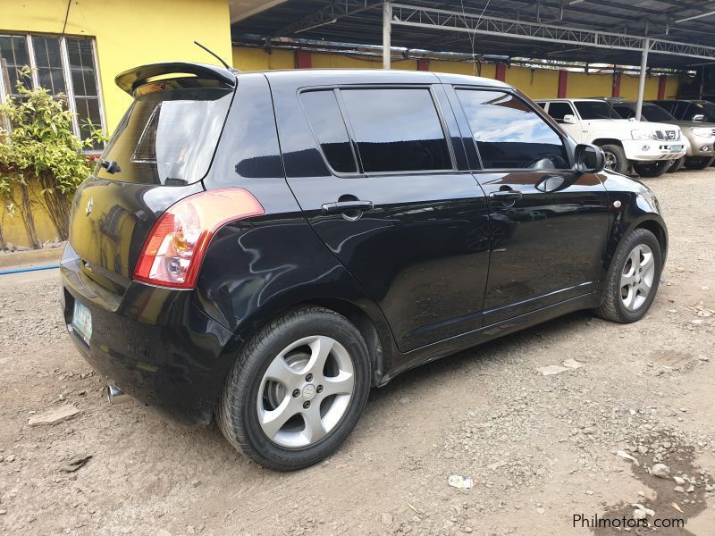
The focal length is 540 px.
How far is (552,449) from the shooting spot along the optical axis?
101 inches

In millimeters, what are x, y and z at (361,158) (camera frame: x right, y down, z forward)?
(19, -516, 2570)

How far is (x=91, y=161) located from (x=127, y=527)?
5915mm

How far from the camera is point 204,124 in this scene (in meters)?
2.28

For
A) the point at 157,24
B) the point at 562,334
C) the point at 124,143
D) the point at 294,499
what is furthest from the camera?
the point at 157,24

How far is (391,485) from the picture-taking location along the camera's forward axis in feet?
7.69

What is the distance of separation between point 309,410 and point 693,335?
3.01 m

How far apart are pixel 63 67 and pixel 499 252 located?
6930 millimetres

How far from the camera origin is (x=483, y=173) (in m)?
3.01

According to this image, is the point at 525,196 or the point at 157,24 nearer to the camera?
the point at 525,196

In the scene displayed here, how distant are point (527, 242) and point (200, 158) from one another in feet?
6.30

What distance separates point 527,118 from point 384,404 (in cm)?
195

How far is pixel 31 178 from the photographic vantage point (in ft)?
20.6

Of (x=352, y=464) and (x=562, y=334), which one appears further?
(x=562, y=334)

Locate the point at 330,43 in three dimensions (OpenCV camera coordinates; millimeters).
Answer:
(-815, -6723, 16297)

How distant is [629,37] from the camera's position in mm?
17234

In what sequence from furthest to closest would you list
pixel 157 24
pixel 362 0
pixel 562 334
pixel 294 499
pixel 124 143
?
pixel 362 0 → pixel 157 24 → pixel 562 334 → pixel 124 143 → pixel 294 499

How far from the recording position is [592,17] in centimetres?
1569

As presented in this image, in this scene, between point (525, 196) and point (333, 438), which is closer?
point (333, 438)

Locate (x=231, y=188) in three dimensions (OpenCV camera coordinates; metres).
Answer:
(-0.50, -0.32, 2.18)

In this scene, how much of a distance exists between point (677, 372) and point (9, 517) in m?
3.55

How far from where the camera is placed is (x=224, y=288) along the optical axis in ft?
6.91

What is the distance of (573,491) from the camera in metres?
2.29
